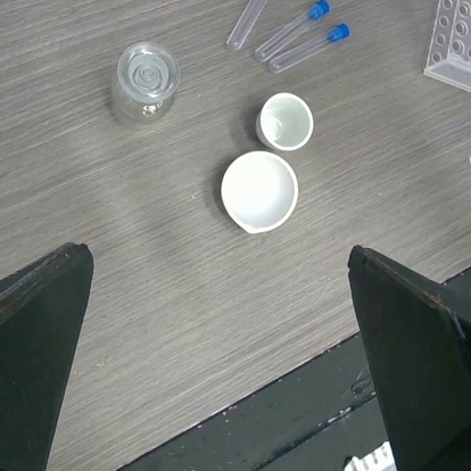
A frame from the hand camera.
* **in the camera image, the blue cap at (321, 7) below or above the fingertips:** above
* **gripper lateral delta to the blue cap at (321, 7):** 87 mm to the right
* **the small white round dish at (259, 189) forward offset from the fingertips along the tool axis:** 163 mm
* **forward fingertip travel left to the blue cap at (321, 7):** 301 mm
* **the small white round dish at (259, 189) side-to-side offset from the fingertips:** 30 mm to the right
